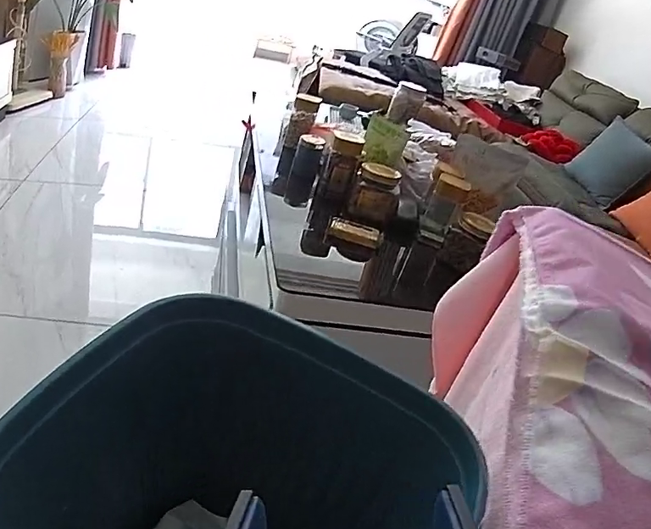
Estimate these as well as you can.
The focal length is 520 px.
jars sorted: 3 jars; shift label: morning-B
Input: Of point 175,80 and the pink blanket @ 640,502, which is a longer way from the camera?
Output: point 175,80
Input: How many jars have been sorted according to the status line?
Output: 3 jars
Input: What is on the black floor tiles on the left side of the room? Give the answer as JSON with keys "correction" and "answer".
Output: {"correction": "The floor tiles are white or pale, not black.", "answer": "Bright light reflects off them, and there are vases with plants toward the back."}
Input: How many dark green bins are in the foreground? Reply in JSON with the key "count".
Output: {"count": 1}
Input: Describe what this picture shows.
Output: A bright living room with a glossy tiled floor, a table covered in jars, a sofa with cushions, and a dark green bin beside a pink patterned cloth in the foreground.
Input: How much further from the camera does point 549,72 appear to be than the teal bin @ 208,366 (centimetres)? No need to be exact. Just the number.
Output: 289
